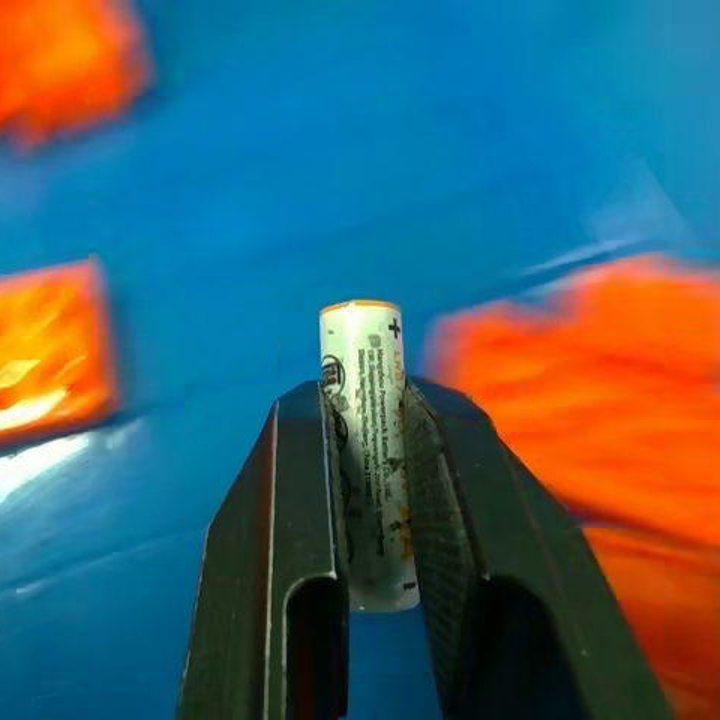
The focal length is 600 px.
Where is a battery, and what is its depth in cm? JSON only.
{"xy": [365, 434], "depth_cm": 9.0}
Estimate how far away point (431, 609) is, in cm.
7.3
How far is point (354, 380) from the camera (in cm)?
9.3
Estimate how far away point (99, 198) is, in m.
0.14
